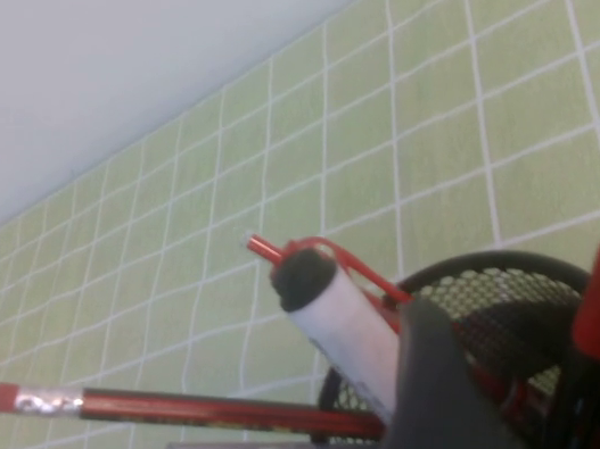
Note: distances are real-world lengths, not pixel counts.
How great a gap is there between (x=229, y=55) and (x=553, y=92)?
0.250 meters

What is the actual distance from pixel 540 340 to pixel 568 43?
186 mm

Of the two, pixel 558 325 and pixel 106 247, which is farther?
pixel 106 247

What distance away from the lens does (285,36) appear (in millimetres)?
471

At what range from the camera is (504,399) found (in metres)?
0.174

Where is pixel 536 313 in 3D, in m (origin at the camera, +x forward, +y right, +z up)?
(0.172, 0.058, -0.022)

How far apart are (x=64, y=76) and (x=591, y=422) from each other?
18.03 inches

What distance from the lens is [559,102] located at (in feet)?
0.985

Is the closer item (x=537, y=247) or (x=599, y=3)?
(x=537, y=247)

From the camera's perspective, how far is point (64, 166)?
0.601m

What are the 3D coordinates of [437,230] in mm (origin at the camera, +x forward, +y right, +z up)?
(314, 62, -3)

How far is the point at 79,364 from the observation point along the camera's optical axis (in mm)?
474

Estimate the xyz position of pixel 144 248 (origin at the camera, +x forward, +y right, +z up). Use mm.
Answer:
(481, -110, -17)

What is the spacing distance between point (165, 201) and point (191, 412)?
33.6 cm

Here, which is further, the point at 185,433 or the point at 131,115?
the point at 131,115

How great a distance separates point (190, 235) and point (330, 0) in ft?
0.583

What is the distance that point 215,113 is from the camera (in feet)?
1.614

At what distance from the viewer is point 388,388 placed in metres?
0.155

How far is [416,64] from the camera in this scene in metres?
0.373

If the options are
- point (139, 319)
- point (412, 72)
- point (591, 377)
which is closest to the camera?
point (591, 377)

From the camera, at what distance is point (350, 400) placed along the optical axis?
0.181m

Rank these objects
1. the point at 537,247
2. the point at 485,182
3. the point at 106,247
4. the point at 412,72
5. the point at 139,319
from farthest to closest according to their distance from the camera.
the point at 106,247, the point at 139,319, the point at 412,72, the point at 485,182, the point at 537,247

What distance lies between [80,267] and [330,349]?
1.381 ft
